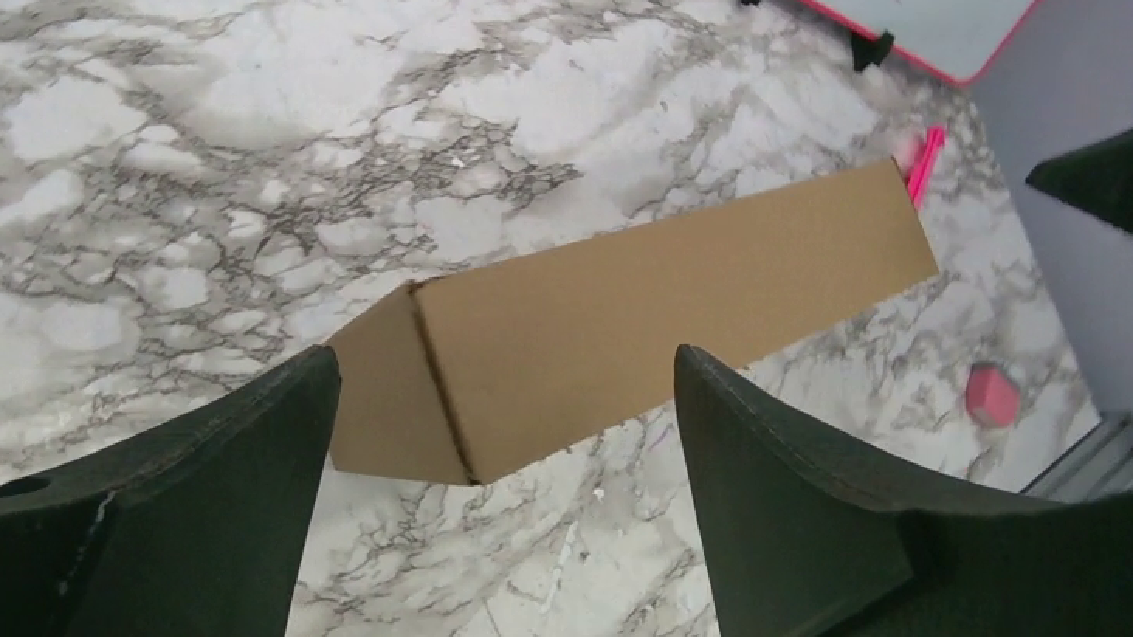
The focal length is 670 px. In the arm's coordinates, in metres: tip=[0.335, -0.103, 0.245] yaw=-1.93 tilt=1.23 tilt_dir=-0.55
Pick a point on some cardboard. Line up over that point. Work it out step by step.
Cardboard: at (509, 354)
Spot straight below the gripper: (421, 392)
Offset right in the image ≈ 0.025 m
Offset up in the image ≈ 0.011 m
Image right, in the arm's axes = (cos(yaw), sin(yaw)) = (cos(-1.93), sin(-1.93)) = (-0.352, -0.936)
Image up, in the arm's axes = (-sin(yaw), cos(yaw)) = (0.936, -0.352)
Move = offset right × image right + offset up × image up = 0.025 × (-0.352, -0.936) + 0.011 × (0.936, -0.352) = (0.001, -0.027) m
Goal = tip + move = (0.335, -0.103) + (0.001, -0.027) = (0.336, -0.130) m
Length of the move = √(0.001² + (-0.027)²) = 0.027 m
Lined up before moving (within 0.02 m)? 0.027 ≥ 0.02, so no
